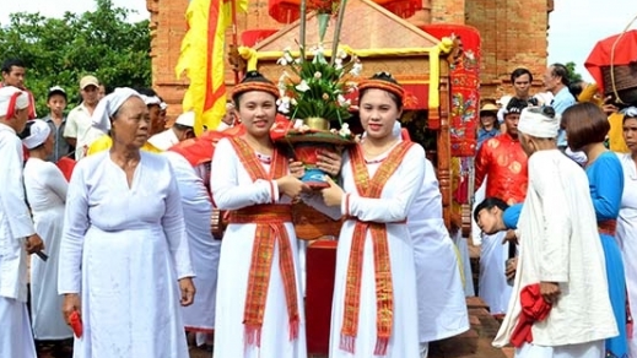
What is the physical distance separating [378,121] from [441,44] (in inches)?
72.8

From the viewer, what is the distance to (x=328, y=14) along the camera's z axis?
5.43 m

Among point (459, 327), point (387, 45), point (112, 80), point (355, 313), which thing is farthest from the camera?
point (112, 80)

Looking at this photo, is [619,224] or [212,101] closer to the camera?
[619,224]

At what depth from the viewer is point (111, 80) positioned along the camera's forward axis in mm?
21899

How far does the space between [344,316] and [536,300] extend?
0.89 meters

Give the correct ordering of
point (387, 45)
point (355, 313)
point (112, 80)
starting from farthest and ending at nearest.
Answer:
point (112, 80), point (387, 45), point (355, 313)

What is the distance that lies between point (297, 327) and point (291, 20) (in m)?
4.08

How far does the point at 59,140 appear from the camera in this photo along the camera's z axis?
7.90 meters

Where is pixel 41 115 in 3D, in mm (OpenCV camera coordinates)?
(-7458, -1698, 19572)

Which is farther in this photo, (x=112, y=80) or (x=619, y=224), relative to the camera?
(x=112, y=80)

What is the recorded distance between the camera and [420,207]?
12.7 ft

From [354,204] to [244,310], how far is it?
670 mm

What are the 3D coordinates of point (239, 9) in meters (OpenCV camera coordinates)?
(-0.74, -1.59, 6.81)

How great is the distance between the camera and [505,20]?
1253 cm

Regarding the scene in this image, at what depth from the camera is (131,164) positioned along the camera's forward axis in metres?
3.42

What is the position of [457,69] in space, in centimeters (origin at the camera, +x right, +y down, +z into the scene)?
(104, -82, 538)

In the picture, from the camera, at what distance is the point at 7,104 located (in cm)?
435

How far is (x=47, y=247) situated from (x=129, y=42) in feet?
67.4

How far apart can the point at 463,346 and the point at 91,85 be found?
5094 millimetres

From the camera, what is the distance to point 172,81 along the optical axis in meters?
12.3

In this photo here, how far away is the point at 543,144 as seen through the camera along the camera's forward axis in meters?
3.39

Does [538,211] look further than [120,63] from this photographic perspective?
No
